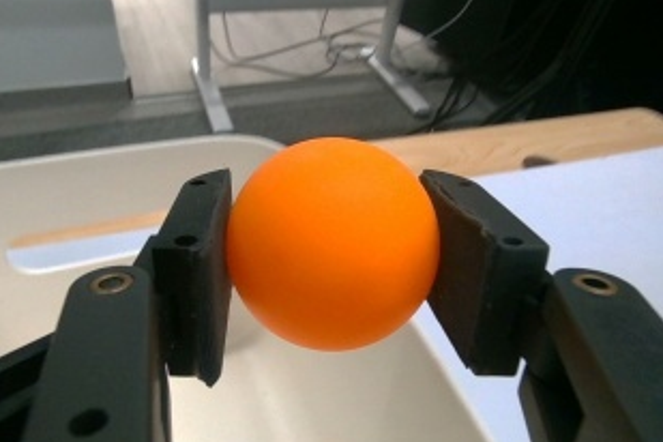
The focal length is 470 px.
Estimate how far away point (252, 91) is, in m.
1.825
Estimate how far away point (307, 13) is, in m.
2.445
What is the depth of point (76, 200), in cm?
20.1
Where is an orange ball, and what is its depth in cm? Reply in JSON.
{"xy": [331, 230], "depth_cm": 9.1}
